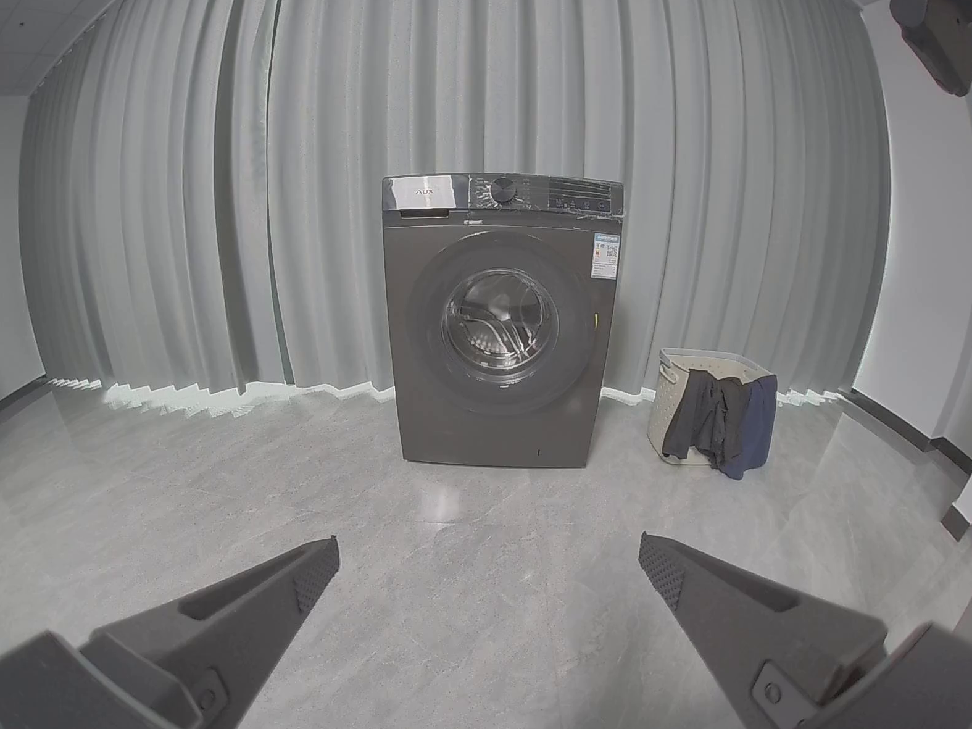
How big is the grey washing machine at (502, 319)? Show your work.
True size ≈ 57.9 cm
Endpoints: (389, 316), (610, 323)
Size in pixels = √((610 − 389)² + (323 − 316)²) = 221 px
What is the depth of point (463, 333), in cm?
82.8
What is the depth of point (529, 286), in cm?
77.2
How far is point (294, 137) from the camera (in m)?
1.019
